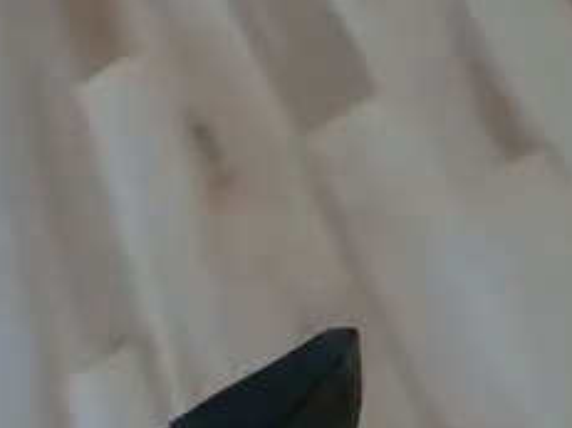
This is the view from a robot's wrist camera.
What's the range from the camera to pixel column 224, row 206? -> 36.2 centimeters.
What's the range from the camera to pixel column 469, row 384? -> 27.6 centimeters.
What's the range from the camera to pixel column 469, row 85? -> 32.1 centimeters.
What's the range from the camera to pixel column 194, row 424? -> 8.0 centimeters.
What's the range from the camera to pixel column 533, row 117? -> 30.1 centimeters.
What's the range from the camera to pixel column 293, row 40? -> 37.8 centimeters.
